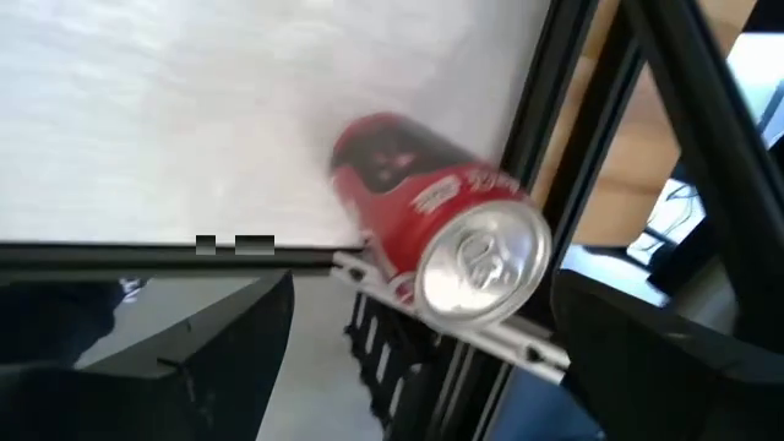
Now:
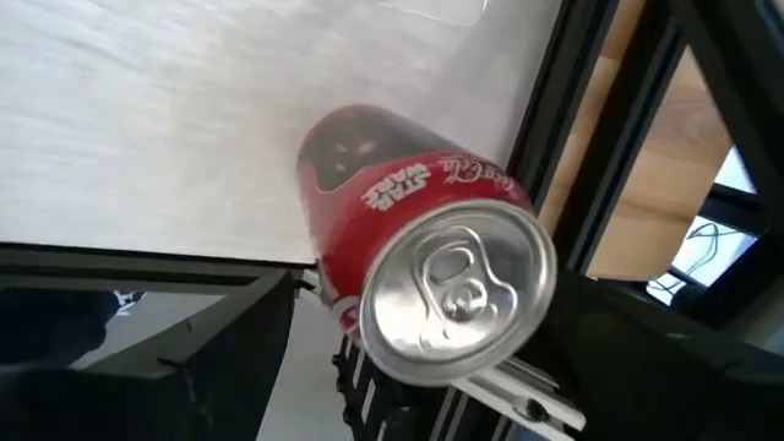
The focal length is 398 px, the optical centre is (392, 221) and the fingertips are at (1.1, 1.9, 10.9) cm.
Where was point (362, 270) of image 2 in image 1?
[416, 256]
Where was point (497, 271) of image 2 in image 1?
[507, 252]
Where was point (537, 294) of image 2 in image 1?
[534, 268]
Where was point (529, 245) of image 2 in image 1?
[531, 233]
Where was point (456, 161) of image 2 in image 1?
[477, 173]
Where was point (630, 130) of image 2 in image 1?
[604, 123]
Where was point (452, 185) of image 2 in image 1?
[476, 192]
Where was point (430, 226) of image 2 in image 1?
[462, 223]
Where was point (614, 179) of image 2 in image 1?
[591, 167]
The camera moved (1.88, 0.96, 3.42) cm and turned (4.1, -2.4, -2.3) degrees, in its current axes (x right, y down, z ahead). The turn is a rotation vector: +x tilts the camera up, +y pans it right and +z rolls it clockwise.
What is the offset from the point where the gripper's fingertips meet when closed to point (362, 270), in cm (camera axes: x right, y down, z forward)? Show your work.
Match in image 1: (416, 256)
Lens distortion: small
With the camera's turn undone = (416, 256) rotated by (-4.1, 2.4, 2.3) degrees = (431, 286)
Parallax in x = 431 − 362 = 69 px
Pixels from centre = 431 − 392 = 39 px
Depth = (focal length × move right − pixels from centre × move ahead) / parallax = (398 × 1.88 − 39 × 3.42) / 69 = (748.24 − 133.38) / 69 = 614.86 / 69 = 8.9 cm
Right of the camera = (x − centre x) × depth / focal length = (362 − 392) × 8.9 / 398 = -0.7 cm
Down from the camera = (y − centre y) × depth / focal length = (270 − 221) × 8.9 / 398 = 1.1 cm
Offset = (right, down, depth) − fingertips = (-0.7, 1.1, 8.9) − (1.1, 1.9, 10.9) = (-1.8, -0.8, -2.0) cm
Would closing now pinch that exact spot? maybe
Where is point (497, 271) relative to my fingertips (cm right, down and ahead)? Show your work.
Match in image 1: (507, 252)
Lens distortion: small
With the camera's turn undone = (507, 252) rotated by (-4.1, 2.4, 2.3) degrees = (524, 287)
Parallax in x = 524 − 497 = 27 px
Pixels from centre = 524 − 392 = 132 px
Depth = (focal length × move right − pixels from centre × move ahead) / parallax = (398 × 1.88 − 132 × 3.42) / 27 = (748.24 − 451.44) / 27 = 296.8 / 27 = 11.0 cm
Right of the camera = (x − centre x) × depth / focal length = (497 − 392) × 11.0 / 398 = 2.9 cm
Down from the camera = (y − centre y) × depth / focal length = (271 − 221) × 11.0 / 398 = 1.4 cm
Offset = (right, down, depth) − fingertips = (2.9, 1.4, 11.0) − (1.1, 1.9, 10.9) = (1.8, -0.5, 0.1) cm
Would closing now pinch that exact spot? yes
